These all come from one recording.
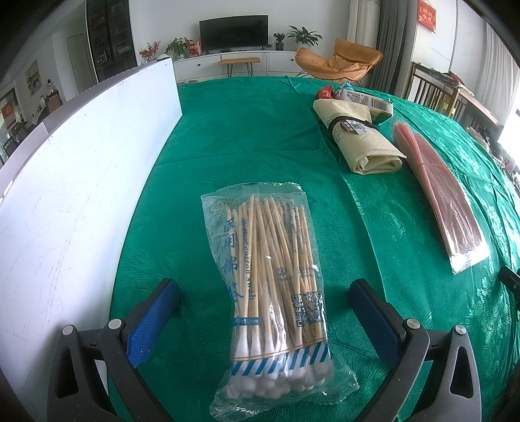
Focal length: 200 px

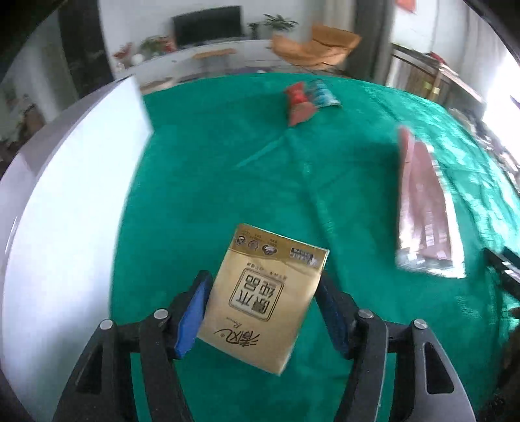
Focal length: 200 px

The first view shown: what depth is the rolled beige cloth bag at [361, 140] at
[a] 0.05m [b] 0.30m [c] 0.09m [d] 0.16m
d

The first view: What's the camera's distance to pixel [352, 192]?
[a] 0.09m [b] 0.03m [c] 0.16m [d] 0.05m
c

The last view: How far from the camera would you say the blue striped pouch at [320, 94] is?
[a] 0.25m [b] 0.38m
a

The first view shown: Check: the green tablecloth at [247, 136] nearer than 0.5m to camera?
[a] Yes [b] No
a

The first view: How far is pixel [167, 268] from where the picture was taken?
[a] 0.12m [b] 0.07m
a

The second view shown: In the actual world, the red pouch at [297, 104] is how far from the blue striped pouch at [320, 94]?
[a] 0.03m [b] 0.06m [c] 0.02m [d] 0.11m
b

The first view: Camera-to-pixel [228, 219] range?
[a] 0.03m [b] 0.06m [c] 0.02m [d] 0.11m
d

